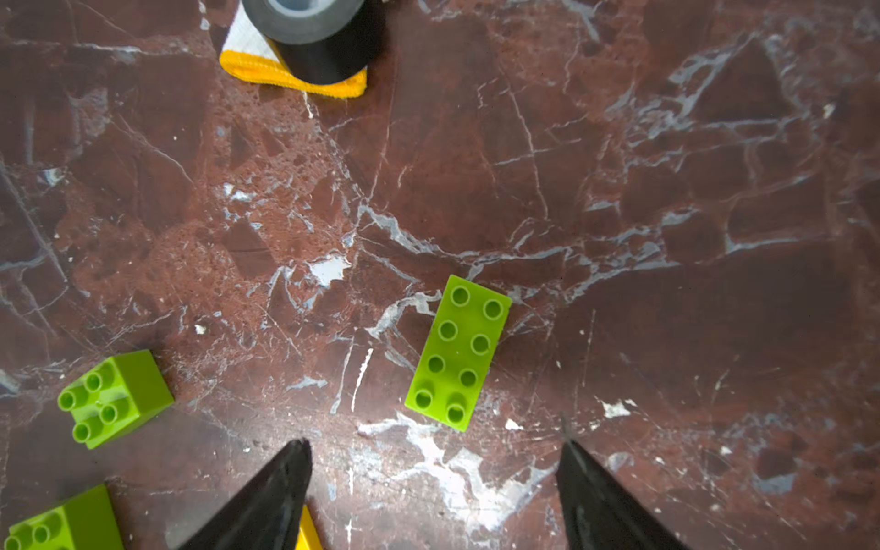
Would a block dropped immediately to the image-left of the long lime-green studded plastic brick at (472,314) crowd the space between the long lime-green studded plastic brick at (472,314) and the long green brick at (78,525)?
Yes.
Of the long green brick at (78,525) or the long lime-green studded plastic brick at (472,314), which one would someone be wrong to call the one on the left in this photo?
The long lime-green studded plastic brick.
